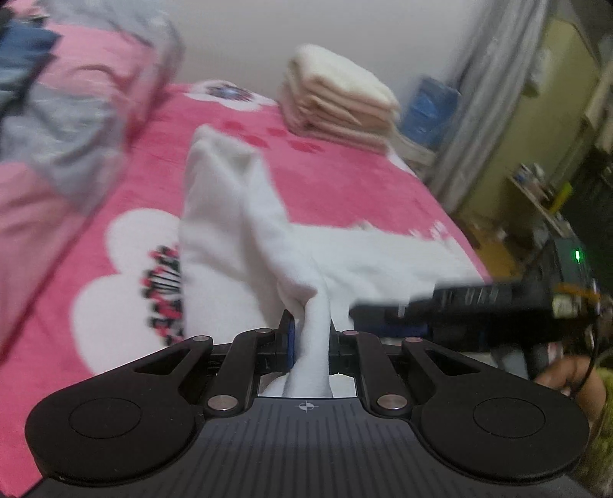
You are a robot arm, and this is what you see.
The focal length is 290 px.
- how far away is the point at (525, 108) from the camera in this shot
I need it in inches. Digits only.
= 44.4
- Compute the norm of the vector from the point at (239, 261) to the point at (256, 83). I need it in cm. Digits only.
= 136.0
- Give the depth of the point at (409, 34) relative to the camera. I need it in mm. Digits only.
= 1111
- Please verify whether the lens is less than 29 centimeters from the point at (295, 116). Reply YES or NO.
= NO
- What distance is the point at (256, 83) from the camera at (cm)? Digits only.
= 122.4
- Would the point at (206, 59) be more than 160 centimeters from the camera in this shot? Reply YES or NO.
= NO
